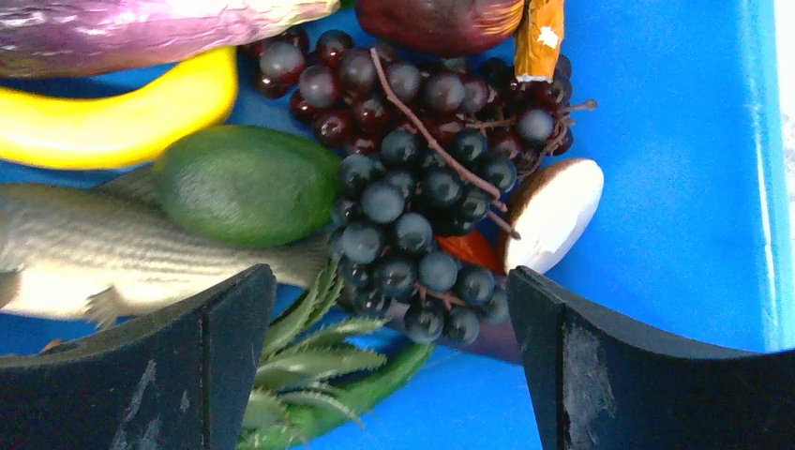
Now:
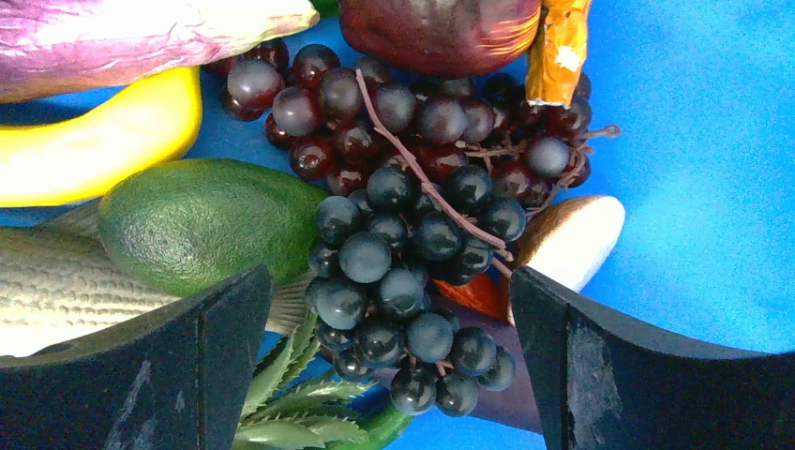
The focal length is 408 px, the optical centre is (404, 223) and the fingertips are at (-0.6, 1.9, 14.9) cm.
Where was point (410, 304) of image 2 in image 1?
[421, 239]
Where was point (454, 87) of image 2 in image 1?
[453, 66]
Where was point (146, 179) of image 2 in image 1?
[196, 139]
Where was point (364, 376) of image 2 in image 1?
[381, 311]
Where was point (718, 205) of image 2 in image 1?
[684, 167]
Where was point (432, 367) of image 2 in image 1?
[439, 302]
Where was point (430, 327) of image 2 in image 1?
[438, 263]
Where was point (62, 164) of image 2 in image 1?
[123, 129]
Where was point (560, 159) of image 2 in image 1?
[546, 127]
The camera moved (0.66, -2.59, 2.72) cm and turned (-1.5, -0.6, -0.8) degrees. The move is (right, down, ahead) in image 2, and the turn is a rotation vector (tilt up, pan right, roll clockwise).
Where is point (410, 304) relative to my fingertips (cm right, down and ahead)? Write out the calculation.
Match in image 1: (421, 239)
Lens distortion: small
With the camera's turn undone = (421, 239) rotated by (1.5, 0.6, 0.8) degrees = (425, 229)
Disparity in y = 229 - 304 = -75 px
Pixels from centre = 229 - 223 = 6 px
Depth = (focal length × move down - pixels from centre × move ahead) / disparity = (408 × (-2.59) - 6 × 2.72) / (-75) = (-1056.72 - 16.32) / (-75) = -1073.04 / (-75) = 14.3 cm
Right of the camera = (x - centre x) × depth / focal length = (410 - 404) × 14.3 / 408 = 0.2 cm
Down from the camera = (y - centre y) × depth / focal length = (304 - 223) × 14.3 / 408 = 2.8 cm
From the fingertips = (right, down, depth) - fingertips = (0.2, 2.8, 14.3) - (-0.6, 1.9, 14.9) = (0.8, 0.9, -0.6) cm
Between the fingers? yes
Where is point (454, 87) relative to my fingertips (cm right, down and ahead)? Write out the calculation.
Match in image 1: (453, 66)
Lens distortion: small
With the camera's turn undone = (453, 66) rotated by (1.5, 0.6, 0.8) degrees = (460, 54)
Disparity in y = 54 - 87 = -33 px
Pixels from centre = 54 - 223 = -169 px
Depth = (focal length × move down - pixels from centre × move ahead) / disparity = (408 × (-2.59) - (-169) × 2.72) / (-33) = (-1056.72 - (-459.68)) / (-33) = -597.04 / (-33) = 18.1 cm
Right of the camera = (x - centre x) × depth / focal length = (454 - 404) × 18.1 / 408 = 2.2 cm
Down from the camera = (y - centre y) × depth / focal length = (87 - 223) × 18.1 / 408 = -6.0 cm
From the fingertips = (right, down, depth) - fingertips = (2.2, -6.0, 18.1) - (-0.6, 1.9, 14.9) = (2.8, -7.9, 3.2) cm
Between the fingers? no
